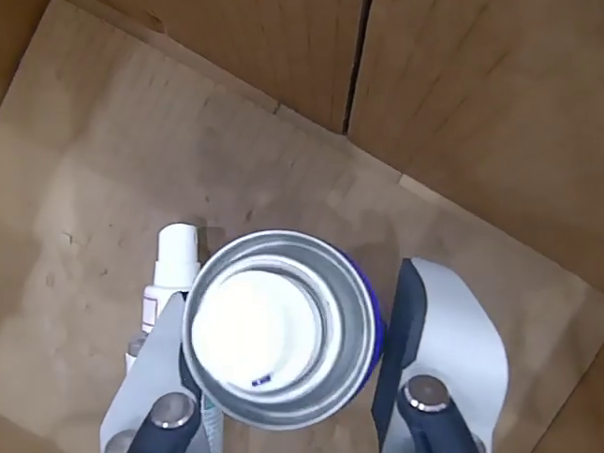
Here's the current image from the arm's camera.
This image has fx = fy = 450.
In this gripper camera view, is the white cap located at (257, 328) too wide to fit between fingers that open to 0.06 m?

no

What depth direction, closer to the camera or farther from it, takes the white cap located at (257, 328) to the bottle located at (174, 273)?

farther

